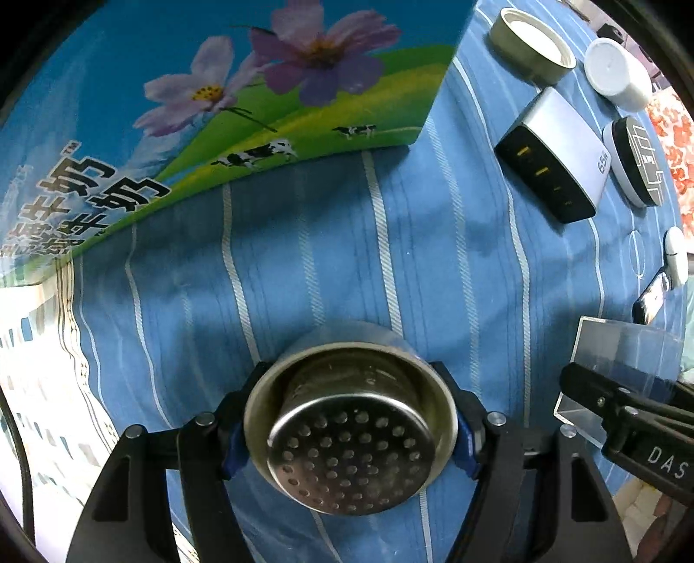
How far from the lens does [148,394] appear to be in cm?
13.4

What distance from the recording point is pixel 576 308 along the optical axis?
0.405ft

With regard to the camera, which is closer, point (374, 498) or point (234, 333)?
point (374, 498)

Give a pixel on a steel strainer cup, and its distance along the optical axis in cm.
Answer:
[351,422], 7.0 cm

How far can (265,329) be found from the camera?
0.13 meters

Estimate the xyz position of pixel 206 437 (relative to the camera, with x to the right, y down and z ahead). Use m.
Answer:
(-0.046, 0.047, 0.069)

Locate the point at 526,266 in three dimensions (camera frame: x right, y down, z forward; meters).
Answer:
(0.098, -0.015, 0.122)

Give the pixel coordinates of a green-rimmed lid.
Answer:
(528, 45)

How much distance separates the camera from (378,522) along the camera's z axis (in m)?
0.14

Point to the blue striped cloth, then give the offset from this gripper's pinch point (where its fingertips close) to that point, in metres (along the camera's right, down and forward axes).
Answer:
(390, 242), offset (0.020, -0.059, -0.007)

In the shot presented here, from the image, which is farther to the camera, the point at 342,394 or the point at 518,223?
the point at 518,223

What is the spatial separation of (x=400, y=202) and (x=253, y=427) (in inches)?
4.56

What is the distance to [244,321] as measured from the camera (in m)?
0.13

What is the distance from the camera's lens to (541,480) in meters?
0.06

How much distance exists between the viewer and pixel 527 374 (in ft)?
0.41

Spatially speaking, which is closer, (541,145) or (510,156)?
(541,145)

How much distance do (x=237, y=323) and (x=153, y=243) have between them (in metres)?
0.07

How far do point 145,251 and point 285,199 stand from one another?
0.09 meters

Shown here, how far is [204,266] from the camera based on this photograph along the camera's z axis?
12.6 cm

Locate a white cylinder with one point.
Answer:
(617, 71)

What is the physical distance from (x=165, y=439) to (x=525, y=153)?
20.1 cm

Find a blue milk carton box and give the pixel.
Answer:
[217,95]
